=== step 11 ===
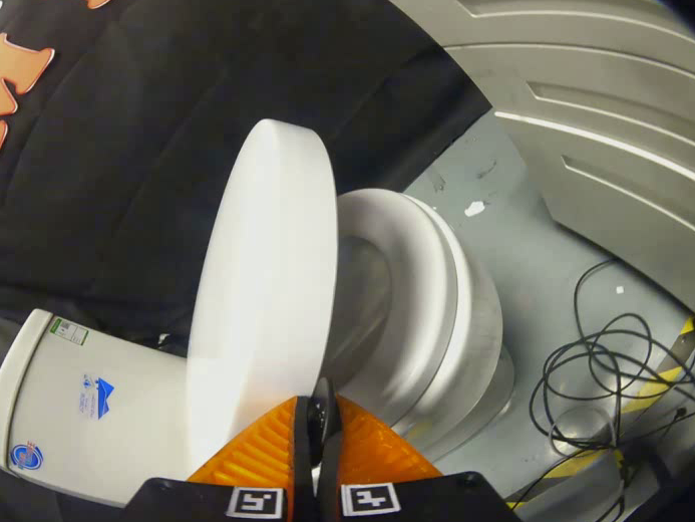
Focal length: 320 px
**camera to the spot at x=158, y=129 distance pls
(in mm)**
The spot at x=158, y=129 sits about 736 millimeters away.

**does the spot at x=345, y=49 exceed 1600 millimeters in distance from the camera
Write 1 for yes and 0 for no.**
0

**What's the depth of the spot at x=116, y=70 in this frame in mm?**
Roughly 556 millimeters.

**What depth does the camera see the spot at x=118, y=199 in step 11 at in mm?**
Estimated at 796 millimeters.

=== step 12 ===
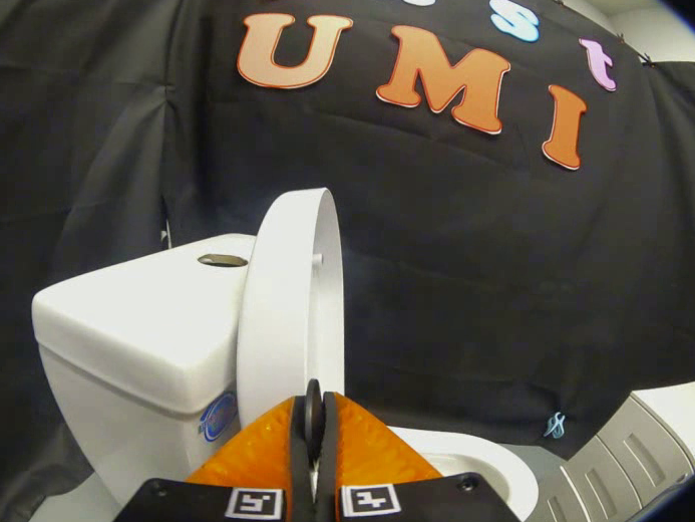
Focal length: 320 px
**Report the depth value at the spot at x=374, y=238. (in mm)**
The depth is 999 millimeters.

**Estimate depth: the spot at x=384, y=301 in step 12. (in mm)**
Its depth is about 1062 millimeters.

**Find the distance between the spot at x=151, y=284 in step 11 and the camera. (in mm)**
1039 millimeters.

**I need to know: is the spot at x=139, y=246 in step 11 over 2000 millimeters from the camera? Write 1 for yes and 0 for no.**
0

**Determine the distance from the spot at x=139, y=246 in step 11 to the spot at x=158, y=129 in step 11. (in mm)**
The distance is about 454 millimeters.

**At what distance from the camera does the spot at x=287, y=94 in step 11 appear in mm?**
It's roughly 840 millimeters from the lens.

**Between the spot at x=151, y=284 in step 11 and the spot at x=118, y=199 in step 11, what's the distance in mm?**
The distance is about 406 millimeters.

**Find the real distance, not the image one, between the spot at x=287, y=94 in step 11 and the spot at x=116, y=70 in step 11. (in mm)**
About 533 millimeters, straight-line.

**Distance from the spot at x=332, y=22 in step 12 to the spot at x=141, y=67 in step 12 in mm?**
approx 627 millimeters

